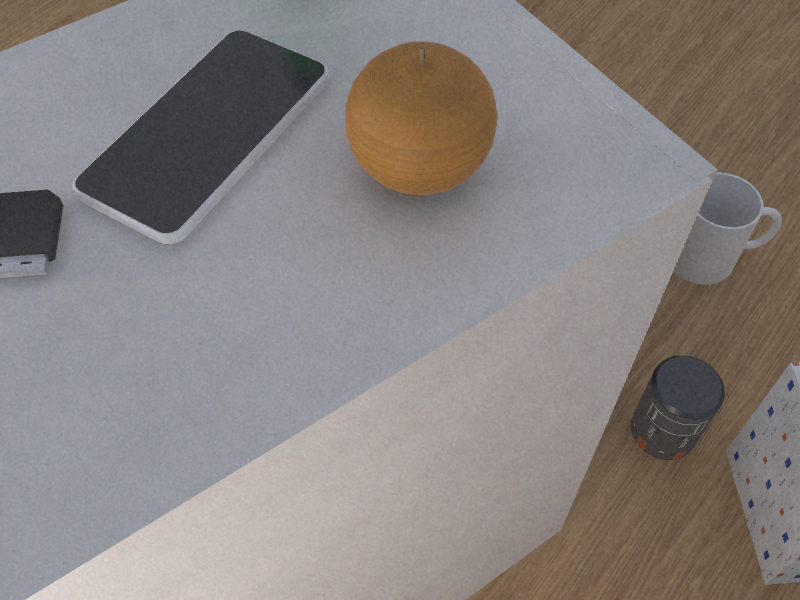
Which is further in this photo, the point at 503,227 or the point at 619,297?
the point at 619,297

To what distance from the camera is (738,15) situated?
4.552 ft

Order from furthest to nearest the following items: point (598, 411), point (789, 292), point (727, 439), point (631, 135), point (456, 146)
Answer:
point (789, 292) → point (727, 439) → point (598, 411) → point (631, 135) → point (456, 146)

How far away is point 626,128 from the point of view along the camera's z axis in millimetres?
489

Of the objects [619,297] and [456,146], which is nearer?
[456,146]

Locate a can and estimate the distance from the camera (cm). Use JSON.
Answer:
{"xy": [677, 407], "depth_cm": 88.6}

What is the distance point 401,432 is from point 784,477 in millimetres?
535

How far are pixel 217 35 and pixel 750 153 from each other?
0.92 metres

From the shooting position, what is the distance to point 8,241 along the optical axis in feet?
1.43

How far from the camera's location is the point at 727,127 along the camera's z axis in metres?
1.25

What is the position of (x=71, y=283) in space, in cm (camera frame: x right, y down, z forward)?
(-16.2, -0.8, 43.3)

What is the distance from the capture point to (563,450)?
27.26 inches

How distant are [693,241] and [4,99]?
31.39 inches

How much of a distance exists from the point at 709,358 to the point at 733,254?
12.9 cm

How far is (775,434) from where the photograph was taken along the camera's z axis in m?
0.85

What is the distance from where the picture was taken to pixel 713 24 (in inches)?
54.17

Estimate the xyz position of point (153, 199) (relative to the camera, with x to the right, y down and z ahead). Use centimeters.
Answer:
(-12.7, -5.2, 45.2)

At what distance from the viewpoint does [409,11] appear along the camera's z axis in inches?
21.49
